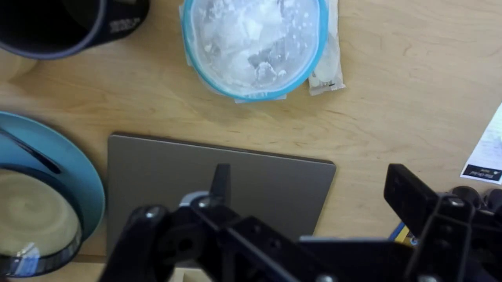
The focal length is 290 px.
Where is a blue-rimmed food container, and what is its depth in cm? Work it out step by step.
Location: (255, 47)
Endpoints: (185, 51), (322, 51)
Span in pixels = 322 − 185 = 137 px
Physical span ≈ 15.2 cm
Distance from the camera = focal length × physical span / span in pixels = 290 × 15.2 / 137 = 32.2 cm
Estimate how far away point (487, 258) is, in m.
0.11
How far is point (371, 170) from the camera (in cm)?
50.9
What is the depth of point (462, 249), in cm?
8.3
